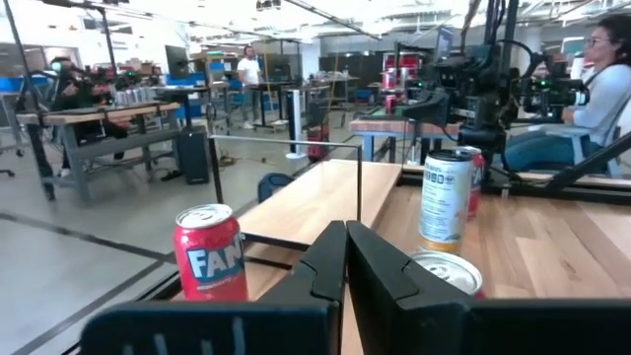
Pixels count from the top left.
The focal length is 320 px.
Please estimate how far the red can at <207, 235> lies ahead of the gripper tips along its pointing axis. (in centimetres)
Around 16.5 cm forward.
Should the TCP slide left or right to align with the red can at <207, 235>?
For the red can at <207, 235>, it's left.
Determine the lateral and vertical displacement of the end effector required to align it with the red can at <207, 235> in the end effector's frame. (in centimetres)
The gripper should go 11.3 cm left and 9.4 cm down.
